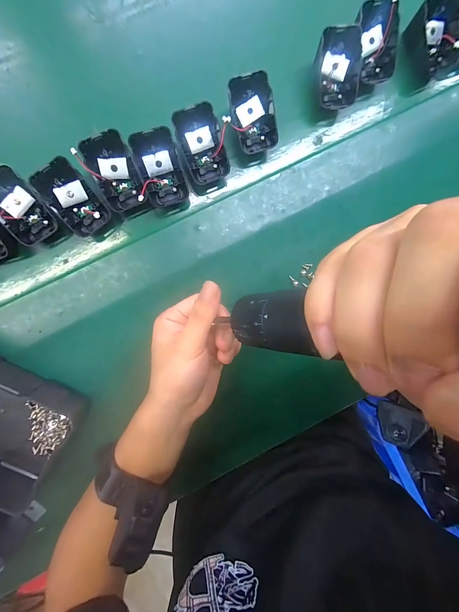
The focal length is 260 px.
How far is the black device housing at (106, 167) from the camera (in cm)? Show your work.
Edge pixels: (92, 136), (139, 214)
Actual size ≈ 9.5 cm
Size in pixels = √((139 − 92)² + (214 − 136)²) = 91 px
Distance = focal length × actual size ÷ size in pixels = 260 × 9.5 ÷ 91 = 27.1 cm
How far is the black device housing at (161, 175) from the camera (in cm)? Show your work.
Edge pixels: (147, 131), (171, 212)
Actual size ≈ 9.0 cm
Size in pixels = √((171 − 147)² + (212 − 131)²) = 84 px
Distance = focal length × actual size ÷ size in pixels = 260 × 9.0 ÷ 84 = 27.9 cm
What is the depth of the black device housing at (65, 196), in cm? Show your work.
Edge pixels: (44, 167), (99, 235)
Actual size ≈ 9.0 cm
Size in pixels = √((99 − 44)² + (235 − 167)²) = 87 px
Distance = focal length × actual size ÷ size in pixels = 260 × 9.0 ÷ 87 = 26.9 cm
